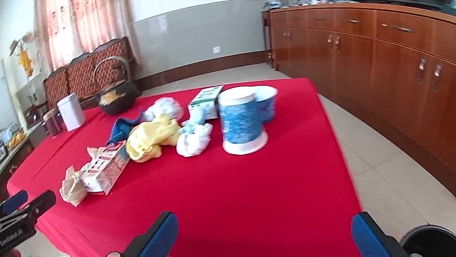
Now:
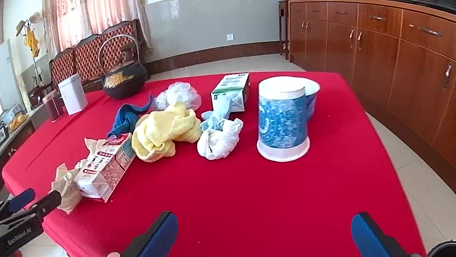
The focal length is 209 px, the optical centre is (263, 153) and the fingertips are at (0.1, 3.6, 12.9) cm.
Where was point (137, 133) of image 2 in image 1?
[130, 141]
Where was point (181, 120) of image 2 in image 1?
[165, 128]
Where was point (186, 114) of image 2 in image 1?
[169, 123]
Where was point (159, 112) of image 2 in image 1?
[148, 122]
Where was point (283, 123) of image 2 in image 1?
[238, 123]
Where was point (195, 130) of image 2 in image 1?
[176, 136]
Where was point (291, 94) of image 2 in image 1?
[241, 100]
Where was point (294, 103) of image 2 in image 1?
[245, 107]
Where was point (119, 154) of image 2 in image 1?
[117, 157]
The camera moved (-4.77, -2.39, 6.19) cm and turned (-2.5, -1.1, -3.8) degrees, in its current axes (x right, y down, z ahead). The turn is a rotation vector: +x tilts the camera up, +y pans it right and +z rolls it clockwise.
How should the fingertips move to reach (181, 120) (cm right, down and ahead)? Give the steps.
Match in image 1: (165, 128)
Lens distortion: too large to triangulate
Depth by eye ≈ 27.6 cm
Right of the camera ≈ -11.6 cm
Down from the camera ≈ -4.6 cm
From the fingertips = (right, down, depth) - fingertips = (-11.6, -4.6, 27.6) - (0.1, 3.6, 12.9) = (-11.7, -8.2, 14.7) cm
Between the fingers? no
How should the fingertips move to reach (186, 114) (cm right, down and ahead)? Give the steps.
Match in image 1: (169, 123)
Lens distortion: too large to triangulate
Depth by eye ≈ 31.9 cm
Right of the camera ≈ -12.5 cm
Down from the camera ≈ -6.2 cm
From the fingertips = (right, down, depth) - fingertips = (-12.5, -6.2, 31.9) - (0.1, 3.6, 12.9) = (-12.6, -9.8, 19.0) cm
Between the fingers? no
